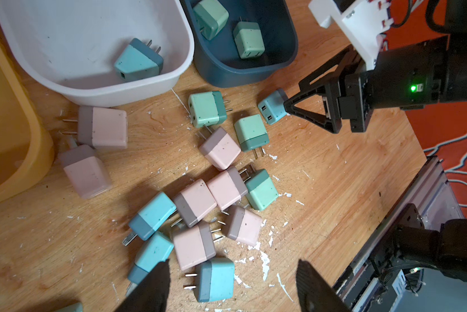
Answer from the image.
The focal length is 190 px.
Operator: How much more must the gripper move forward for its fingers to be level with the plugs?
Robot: 12.6 centimeters.
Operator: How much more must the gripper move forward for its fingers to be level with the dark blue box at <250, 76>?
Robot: 23.2 centimeters.
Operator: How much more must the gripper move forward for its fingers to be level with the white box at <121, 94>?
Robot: 14.6 centimeters.
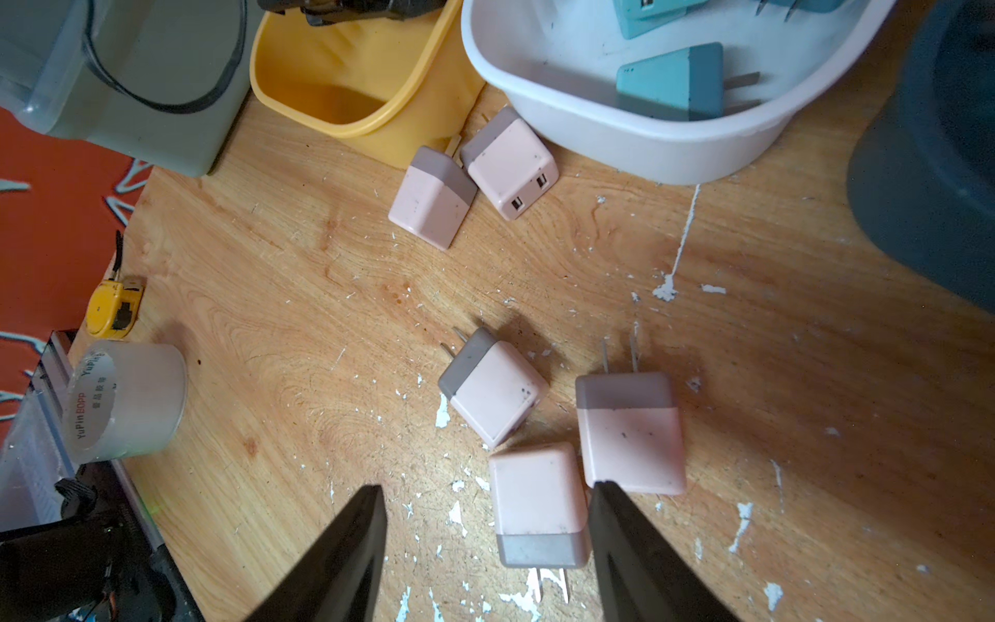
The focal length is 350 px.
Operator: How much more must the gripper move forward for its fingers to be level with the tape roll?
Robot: 16.0 centimeters.
